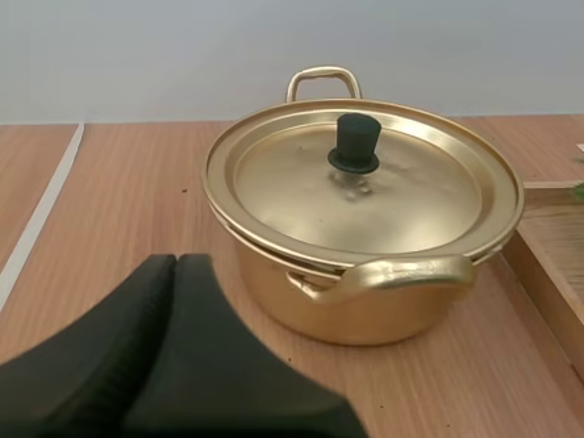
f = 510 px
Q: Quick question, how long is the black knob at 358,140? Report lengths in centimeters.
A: approx. 3.2 centimetres
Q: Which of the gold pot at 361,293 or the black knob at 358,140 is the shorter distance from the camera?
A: the gold pot
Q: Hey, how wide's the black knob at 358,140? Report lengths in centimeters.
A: approx. 2.1 centimetres
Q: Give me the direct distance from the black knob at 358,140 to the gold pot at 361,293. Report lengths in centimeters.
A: approx. 9.3 centimetres
